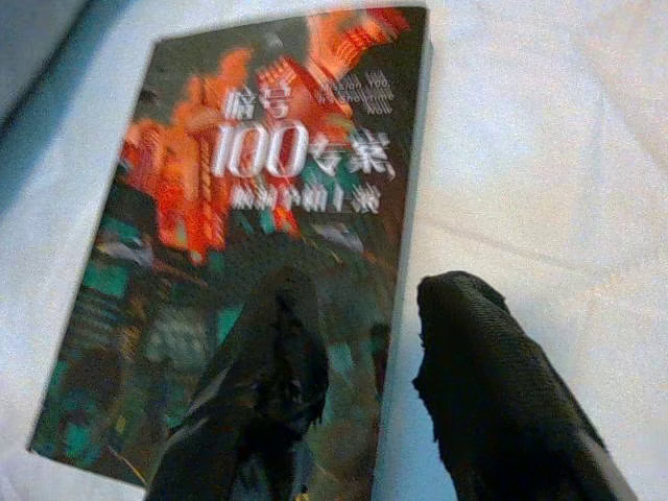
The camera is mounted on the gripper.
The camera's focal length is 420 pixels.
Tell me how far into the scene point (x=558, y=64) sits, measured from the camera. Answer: Approximately 173 millimetres.
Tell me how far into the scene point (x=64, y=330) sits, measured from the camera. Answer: Approximately 189 millimetres.
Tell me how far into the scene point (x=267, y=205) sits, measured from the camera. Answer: Approximately 172 millimetres.
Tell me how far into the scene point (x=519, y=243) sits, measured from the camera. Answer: Approximately 154 millimetres.
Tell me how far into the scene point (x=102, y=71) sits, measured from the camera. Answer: Approximately 242 millimetres.
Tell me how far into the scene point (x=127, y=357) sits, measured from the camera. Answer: Approximately 175 millimetres.
